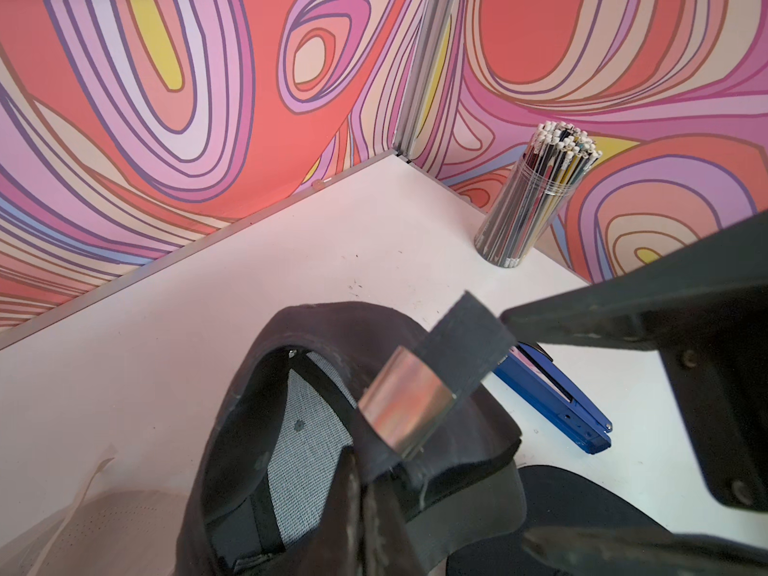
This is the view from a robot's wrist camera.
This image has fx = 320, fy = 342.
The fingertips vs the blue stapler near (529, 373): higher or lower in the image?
Lower

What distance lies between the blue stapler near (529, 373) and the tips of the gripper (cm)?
About 35.1 cm

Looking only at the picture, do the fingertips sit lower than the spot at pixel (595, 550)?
No

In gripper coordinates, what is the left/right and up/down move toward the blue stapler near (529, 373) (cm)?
20.3 cm to the right; 17.1 cm down

